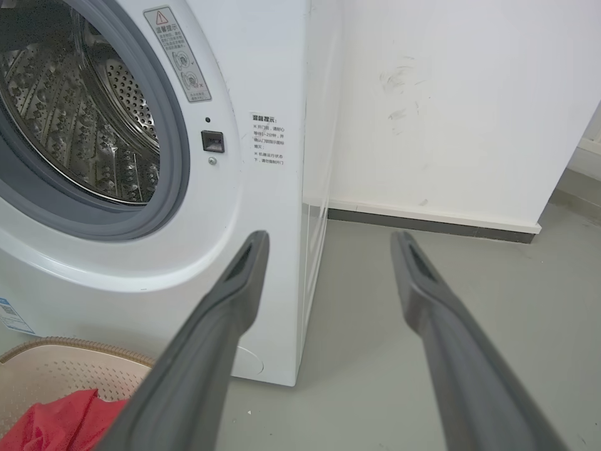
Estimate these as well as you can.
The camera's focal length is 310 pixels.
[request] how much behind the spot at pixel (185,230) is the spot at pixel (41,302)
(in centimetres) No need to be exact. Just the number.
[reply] 14
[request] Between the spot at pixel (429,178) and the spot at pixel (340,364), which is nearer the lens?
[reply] spot at pixel (340,364)
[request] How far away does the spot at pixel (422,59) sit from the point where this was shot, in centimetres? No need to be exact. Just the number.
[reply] 73
